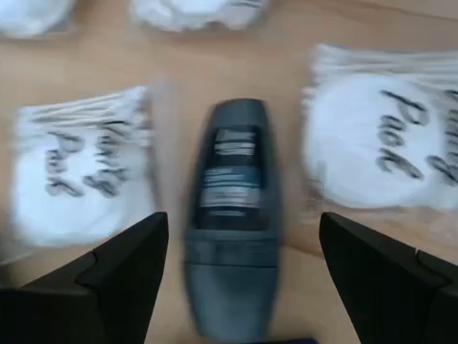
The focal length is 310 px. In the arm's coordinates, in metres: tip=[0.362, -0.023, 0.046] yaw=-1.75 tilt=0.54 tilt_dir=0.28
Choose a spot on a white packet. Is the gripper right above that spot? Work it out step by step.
White packet: pixel (9, 18)
Spot straight below the gripper: (254, 226)
Error right in the picture ≈ -0.148 m
Error up in the picture ≈ 0.124 m
Picture right, in the arm's axes = (cos(yaw), sin(yaw)) = (cos(-1.75), sin(-1.75)) = (-0.178, -0.984)
Picture up, in the arm's axes = (-sin(yaw), cos(yaw)) = (0.984, -0.178)
Move = error right × picture right + error up × picture up = -0.148 × (-0.178, -0.984) + 0.124 × (0.984, -0.178) = (0.148, 0.124) m
New position = tip + move = (0.362, -0.023) + (0.148, 0.124) = (0.510, 0.101) m
Distance to move = √(0.148² + 0.124²) = 0.193 m
Lined up (within 0.02 m)? 0.193 ≥ 0.02, so no
